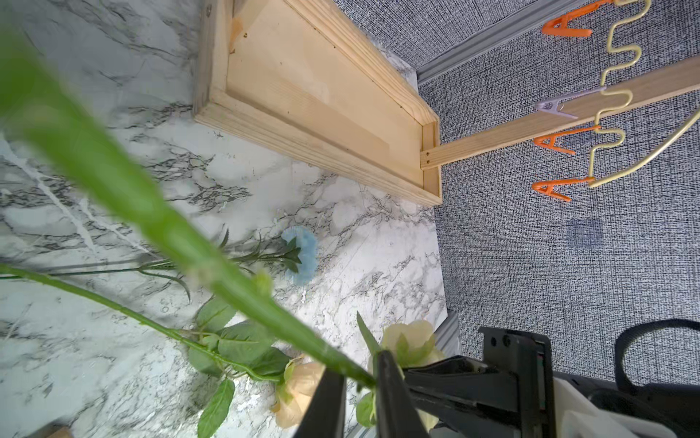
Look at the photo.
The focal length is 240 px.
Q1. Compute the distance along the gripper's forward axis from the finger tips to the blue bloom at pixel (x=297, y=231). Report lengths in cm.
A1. 21

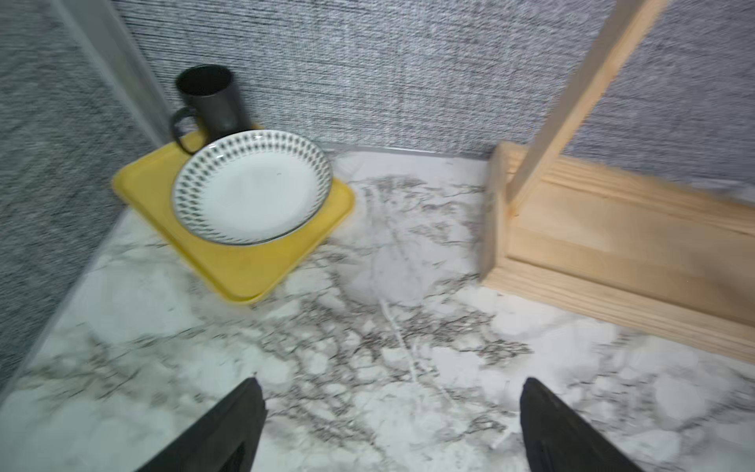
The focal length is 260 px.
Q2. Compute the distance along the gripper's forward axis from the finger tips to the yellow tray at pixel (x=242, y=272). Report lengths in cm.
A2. 21

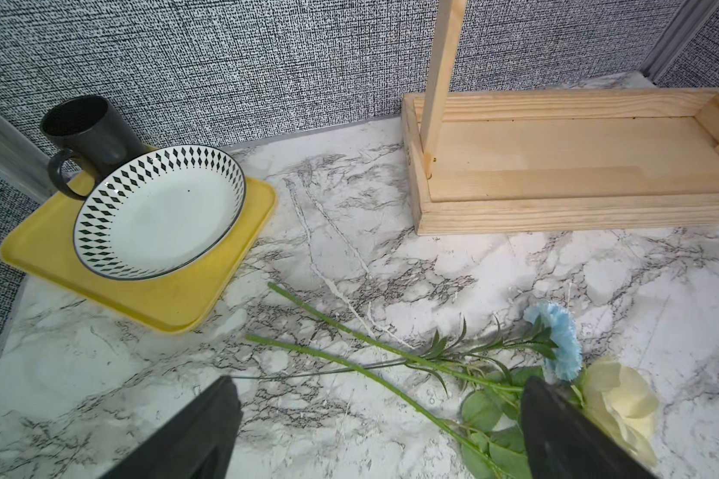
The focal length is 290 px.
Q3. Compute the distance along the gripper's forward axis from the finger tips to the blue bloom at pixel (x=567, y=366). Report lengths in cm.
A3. 13

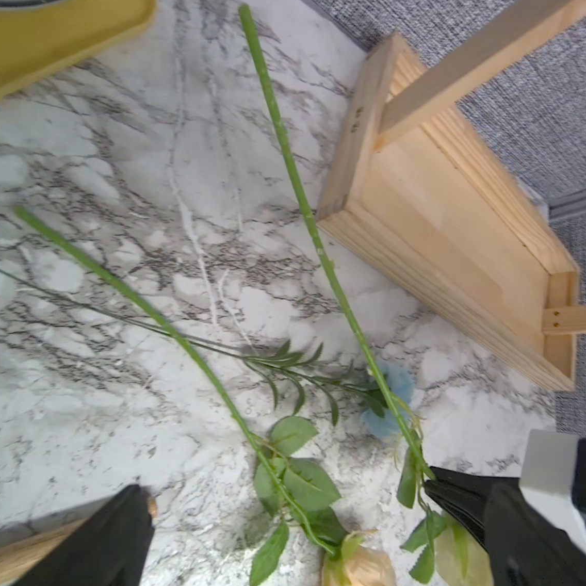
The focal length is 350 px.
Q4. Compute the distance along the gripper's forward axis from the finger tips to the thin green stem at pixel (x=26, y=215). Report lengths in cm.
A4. 16

